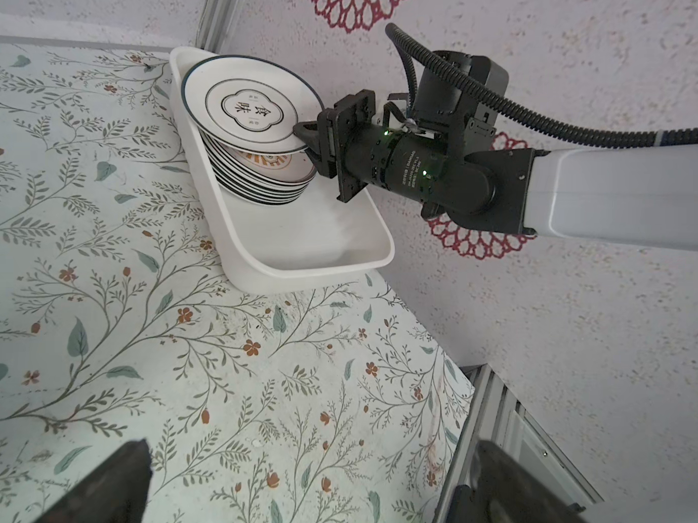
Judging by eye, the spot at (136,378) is 27.5 cm from the camera.
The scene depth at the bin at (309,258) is 46.0 cm.
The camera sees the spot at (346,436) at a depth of 37.1 cm.
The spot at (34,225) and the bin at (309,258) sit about 29.2 cm from each other.
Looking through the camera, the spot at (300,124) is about 43.8 cm away.
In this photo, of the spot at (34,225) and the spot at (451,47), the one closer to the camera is the spot at (34,225).
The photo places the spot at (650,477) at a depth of 53.3 cm.
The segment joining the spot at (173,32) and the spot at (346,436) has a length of 64.7 cm.
